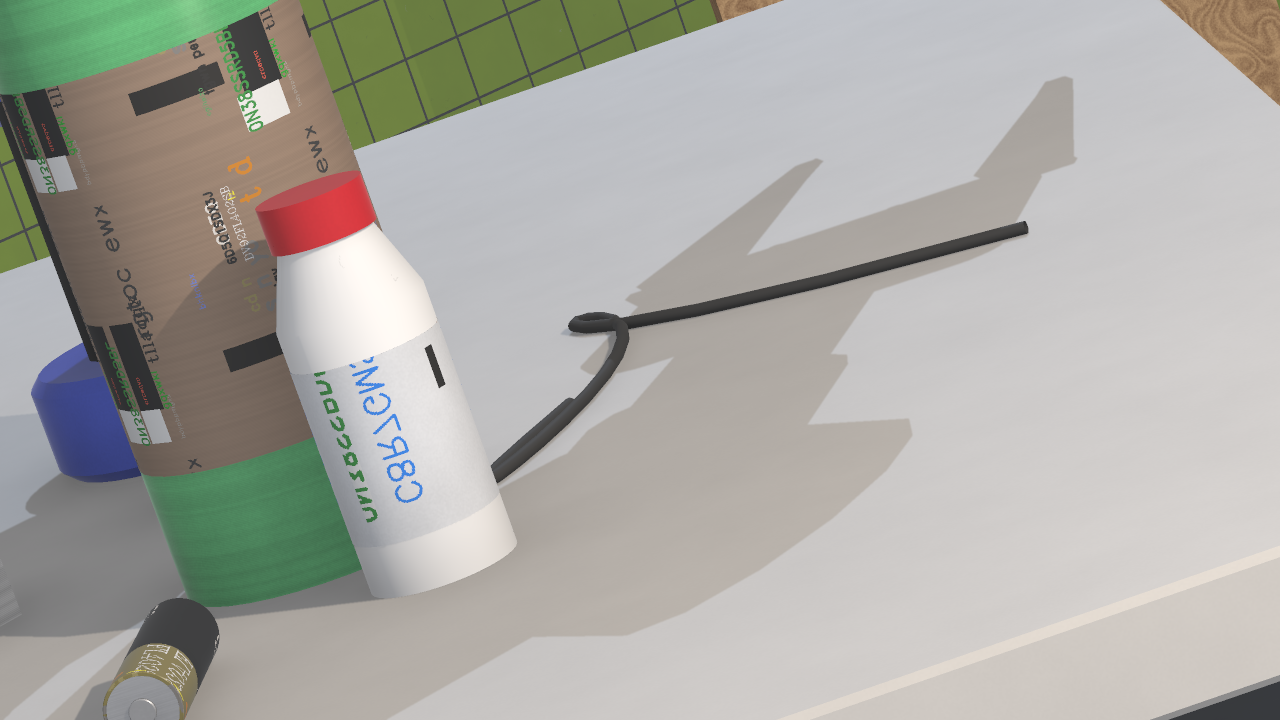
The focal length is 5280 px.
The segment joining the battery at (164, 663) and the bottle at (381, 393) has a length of 0.10 m.
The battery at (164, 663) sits 1.36 m from the camera.
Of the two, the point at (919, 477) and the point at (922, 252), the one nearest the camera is the point at (919, 477).
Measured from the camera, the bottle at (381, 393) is 1.41 m away.
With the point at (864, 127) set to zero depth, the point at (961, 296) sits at -0.32 m.
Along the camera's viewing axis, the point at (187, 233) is 1.45 m out.
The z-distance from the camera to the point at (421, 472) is 1.41 m.
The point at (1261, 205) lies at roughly 1.53 m from the camera.
